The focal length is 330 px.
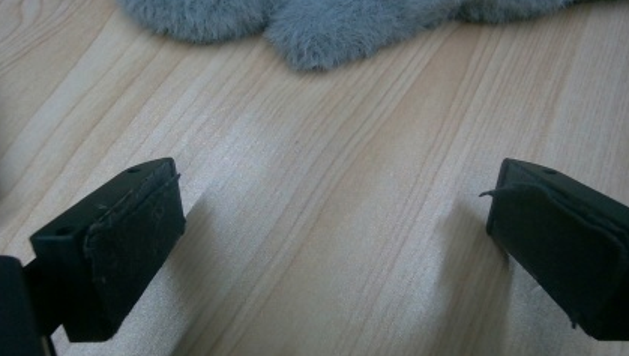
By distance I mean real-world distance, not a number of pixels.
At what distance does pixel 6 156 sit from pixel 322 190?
10.2 centimetres

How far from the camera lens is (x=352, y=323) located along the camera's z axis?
0.086 meters

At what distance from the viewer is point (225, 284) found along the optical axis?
0.090m

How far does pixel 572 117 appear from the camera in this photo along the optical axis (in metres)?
0.113

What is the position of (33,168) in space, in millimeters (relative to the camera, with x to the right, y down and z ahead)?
(-89, -3, 102)

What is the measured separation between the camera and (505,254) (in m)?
0.094

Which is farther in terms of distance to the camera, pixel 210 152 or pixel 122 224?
pixel 210 152

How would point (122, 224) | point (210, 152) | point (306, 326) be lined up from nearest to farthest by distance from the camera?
point (122, 224) → point (306, 326) → point (210, 152)

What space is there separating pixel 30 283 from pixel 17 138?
0.085 m

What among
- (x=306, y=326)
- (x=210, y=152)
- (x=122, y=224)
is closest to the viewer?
(x=122, y=224)

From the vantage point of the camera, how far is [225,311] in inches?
3.42

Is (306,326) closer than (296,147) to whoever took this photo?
Yes

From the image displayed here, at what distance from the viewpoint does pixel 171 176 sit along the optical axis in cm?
7.9

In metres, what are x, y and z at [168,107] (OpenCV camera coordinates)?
(-0.050, -0.024, 0.112)

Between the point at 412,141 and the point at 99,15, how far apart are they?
5.17 inches

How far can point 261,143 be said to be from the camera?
0.107m

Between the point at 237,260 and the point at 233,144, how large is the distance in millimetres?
37

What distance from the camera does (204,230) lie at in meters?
0.095

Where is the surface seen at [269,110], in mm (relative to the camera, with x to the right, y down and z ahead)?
(-15, -23, 112)

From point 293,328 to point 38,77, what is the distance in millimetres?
125

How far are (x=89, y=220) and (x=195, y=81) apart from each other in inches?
2.98

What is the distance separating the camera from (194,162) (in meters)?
0.104

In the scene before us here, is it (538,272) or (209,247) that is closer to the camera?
(538,272)
